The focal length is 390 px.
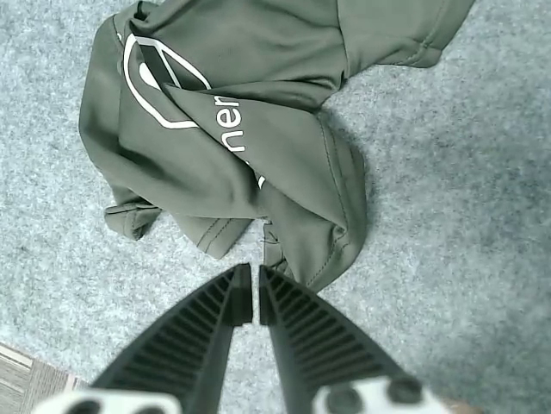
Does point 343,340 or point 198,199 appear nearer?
point 343,340

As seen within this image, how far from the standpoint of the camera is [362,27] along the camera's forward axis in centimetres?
19.9

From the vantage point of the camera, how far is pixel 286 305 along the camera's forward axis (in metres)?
0.111

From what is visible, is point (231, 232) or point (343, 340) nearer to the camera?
point (343, 340)

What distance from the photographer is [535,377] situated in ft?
0.721

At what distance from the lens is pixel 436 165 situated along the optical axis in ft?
0.696

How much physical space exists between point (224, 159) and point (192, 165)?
0.057ft

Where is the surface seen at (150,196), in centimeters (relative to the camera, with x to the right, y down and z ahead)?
(-6.0, -0.4, 20.0)

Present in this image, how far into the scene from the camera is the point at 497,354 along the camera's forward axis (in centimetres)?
22.0

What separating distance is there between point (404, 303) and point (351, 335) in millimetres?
137

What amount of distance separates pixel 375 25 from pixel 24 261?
0.780 ft

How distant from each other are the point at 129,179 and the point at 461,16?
186mm

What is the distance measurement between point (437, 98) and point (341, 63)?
55mm

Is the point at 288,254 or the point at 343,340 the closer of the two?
the point at 343,340

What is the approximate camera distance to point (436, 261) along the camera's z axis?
0.709ft

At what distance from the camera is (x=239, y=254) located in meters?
0.219

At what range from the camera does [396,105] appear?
0.209 m

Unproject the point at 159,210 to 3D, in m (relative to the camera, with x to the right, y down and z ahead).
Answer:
(-0.057, 0.004, 0.208)

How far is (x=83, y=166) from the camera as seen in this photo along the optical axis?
22.8 centimetres

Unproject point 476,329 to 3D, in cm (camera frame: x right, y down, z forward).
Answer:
(11.6, 7.0, 21.9)

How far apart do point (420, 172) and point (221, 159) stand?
108 mm
